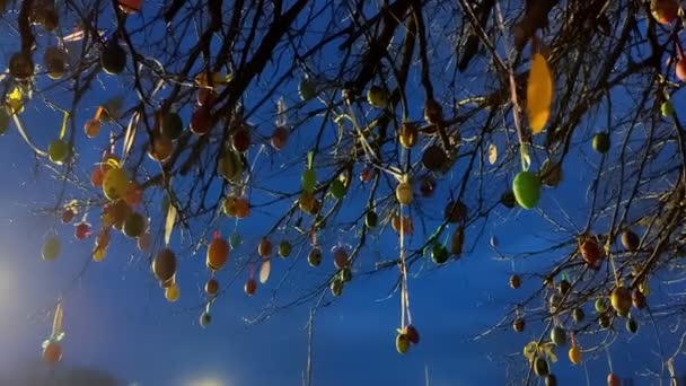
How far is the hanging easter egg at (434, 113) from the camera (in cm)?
140.2
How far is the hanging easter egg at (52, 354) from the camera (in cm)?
155.0
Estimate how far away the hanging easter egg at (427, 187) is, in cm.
208.2
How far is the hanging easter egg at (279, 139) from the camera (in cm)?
171.9
